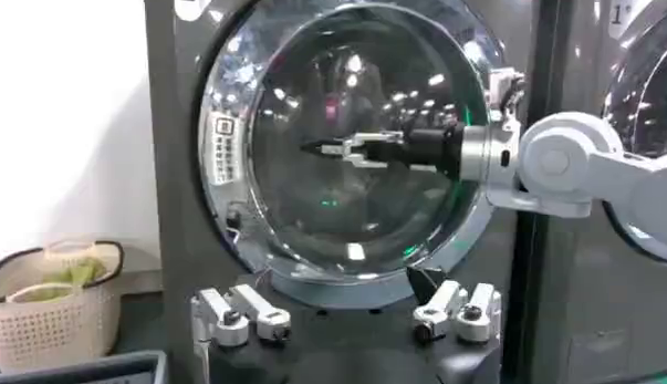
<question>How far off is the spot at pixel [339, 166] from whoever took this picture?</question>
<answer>603 millimetres</answer>
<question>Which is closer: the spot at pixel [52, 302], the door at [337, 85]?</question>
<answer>the door at [337, 85]</answer>
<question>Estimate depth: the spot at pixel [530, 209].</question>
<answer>400 millimetres</answer>
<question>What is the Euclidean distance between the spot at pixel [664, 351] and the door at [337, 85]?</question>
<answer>1002 millimetres</answer>
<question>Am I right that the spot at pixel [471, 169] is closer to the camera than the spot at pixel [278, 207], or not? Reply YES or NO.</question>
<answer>YES</answer>
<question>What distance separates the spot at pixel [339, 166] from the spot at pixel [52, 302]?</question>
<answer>746 millimetres</answer>
